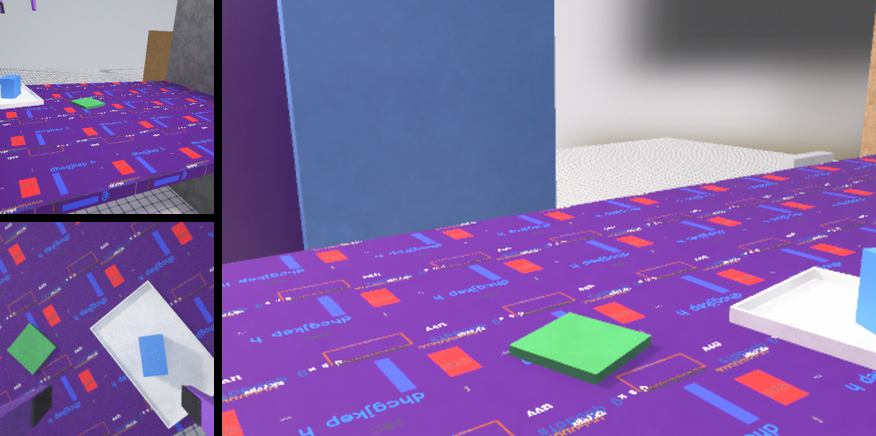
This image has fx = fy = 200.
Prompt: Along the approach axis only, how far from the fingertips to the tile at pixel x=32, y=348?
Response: 30.5 centimeters.

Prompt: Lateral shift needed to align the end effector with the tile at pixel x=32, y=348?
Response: Left by 19.5 centimeters.

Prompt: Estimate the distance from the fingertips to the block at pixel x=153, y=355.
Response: 21.5 centimeters.

